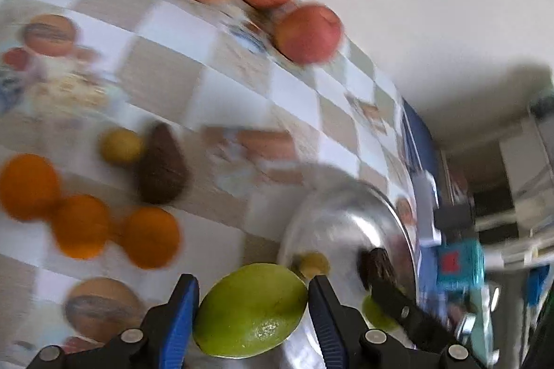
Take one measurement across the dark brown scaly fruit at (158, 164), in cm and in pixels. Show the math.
True size ≈ 3.1 cm
Edge pixels: (141, 157), (189, 177)
Apparent size = sqrt((189 - 141)^2 + (177 - 157)^2) = 52 px
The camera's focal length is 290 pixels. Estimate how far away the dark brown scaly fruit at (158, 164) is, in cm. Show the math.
Depth = focal length * true size / apparent size = 290 * 3.1 / 52 = 17.3 cm
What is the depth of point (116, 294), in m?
0.15
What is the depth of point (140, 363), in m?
0.07
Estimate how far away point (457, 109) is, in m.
0.49
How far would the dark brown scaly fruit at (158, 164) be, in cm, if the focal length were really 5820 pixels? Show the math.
Depth = focal length * true size / apparent size = 5820 * 3.1 / 52 = 347.0 cm
